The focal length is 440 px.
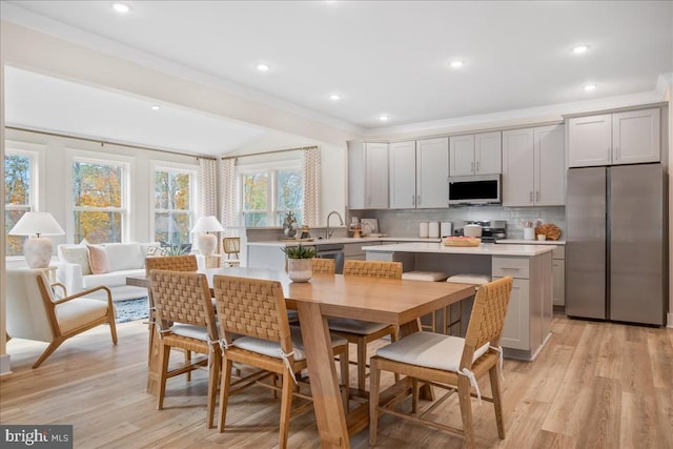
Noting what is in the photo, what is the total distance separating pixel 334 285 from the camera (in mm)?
2539

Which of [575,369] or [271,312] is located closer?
[271,312]

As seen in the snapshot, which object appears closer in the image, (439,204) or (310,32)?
(310,32)

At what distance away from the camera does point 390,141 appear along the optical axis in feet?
22.3

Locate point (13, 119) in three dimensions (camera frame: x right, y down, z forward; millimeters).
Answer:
(-4181, -1360, 5727)

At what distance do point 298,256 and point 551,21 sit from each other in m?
2.67

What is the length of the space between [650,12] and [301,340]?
3.41 meters

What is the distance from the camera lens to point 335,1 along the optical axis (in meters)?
3.11

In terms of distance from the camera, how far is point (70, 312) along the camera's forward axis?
12.1ft

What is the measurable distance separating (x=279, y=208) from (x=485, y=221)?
359 centimetres

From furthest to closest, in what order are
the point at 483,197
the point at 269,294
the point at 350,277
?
1. the point at 483,197
2. the point at 350,277
3. the point at 269,294

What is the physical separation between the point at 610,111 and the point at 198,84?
4.55 m

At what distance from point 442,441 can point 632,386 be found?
163 centimetres

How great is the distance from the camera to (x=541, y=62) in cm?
425

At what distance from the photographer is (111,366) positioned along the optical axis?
342 cm

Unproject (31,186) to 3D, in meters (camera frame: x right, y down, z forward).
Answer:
(-4.20, -0.52, 6.09)

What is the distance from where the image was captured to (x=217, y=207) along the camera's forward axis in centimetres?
858

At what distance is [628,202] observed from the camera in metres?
4.82

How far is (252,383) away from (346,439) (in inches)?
28.3

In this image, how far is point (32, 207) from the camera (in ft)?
19.9

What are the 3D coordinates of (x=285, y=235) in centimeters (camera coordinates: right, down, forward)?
(-62, 13, 536)

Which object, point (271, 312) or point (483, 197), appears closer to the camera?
point (271, 312)

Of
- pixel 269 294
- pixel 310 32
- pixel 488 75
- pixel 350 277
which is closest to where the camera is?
pixel 269 294
